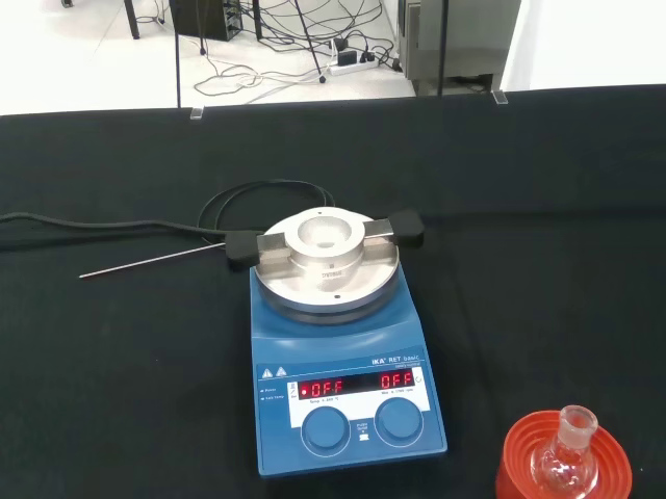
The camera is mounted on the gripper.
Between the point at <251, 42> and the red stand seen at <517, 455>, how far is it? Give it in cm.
285.0
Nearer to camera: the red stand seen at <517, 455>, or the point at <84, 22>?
red stand seen at <517, 455>
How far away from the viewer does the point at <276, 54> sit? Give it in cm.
294.2
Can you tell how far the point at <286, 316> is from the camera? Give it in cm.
59.3
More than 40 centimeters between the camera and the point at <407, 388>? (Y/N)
Y
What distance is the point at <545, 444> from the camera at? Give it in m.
0.496
